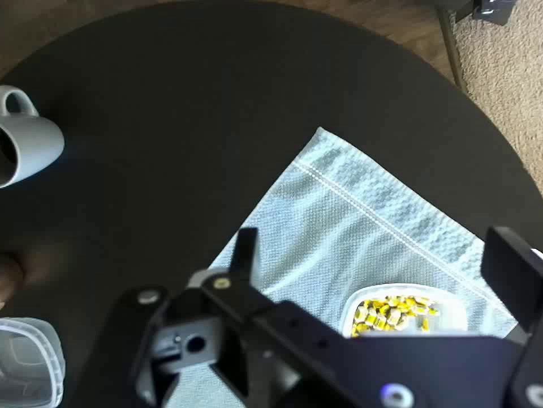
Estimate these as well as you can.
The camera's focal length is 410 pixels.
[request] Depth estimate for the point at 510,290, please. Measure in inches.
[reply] Looks like 5.4 inches.
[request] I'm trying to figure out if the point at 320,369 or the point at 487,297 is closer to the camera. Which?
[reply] The closer one is the point at 320,369.
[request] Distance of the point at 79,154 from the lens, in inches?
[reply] 24.7 inches, roughly.
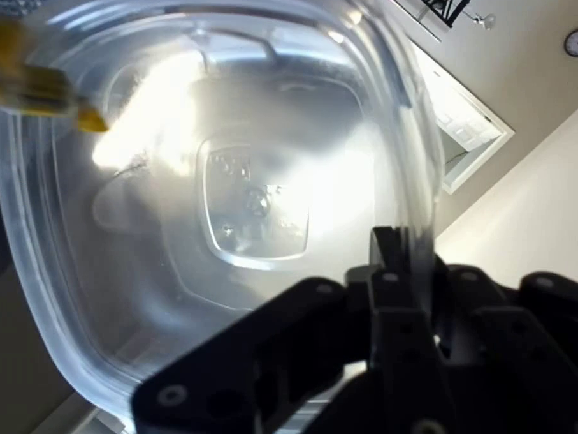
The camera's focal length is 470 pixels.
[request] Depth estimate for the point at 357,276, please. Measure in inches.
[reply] Looks like 5.5 inches.
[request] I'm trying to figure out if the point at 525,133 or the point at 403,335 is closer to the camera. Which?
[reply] The closer one is the point at 403,335.
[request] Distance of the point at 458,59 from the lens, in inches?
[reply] 116.3 inches, roughly.
